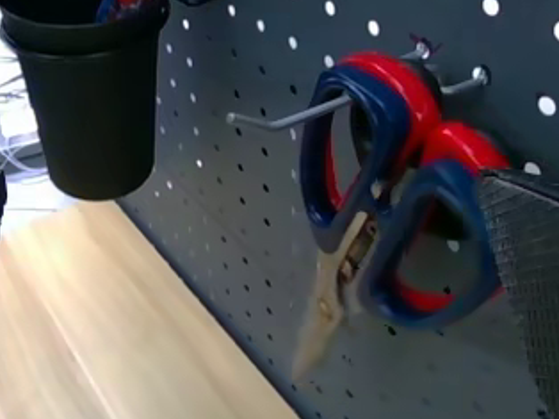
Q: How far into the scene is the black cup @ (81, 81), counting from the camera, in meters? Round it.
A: 0.30 m
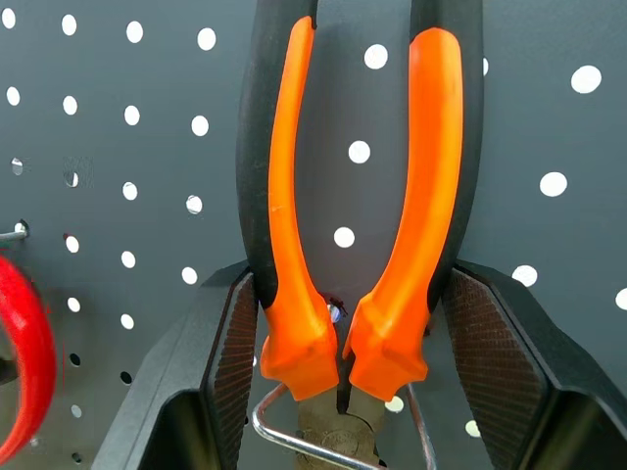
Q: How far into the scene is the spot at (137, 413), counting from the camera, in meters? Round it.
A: 0.06 m
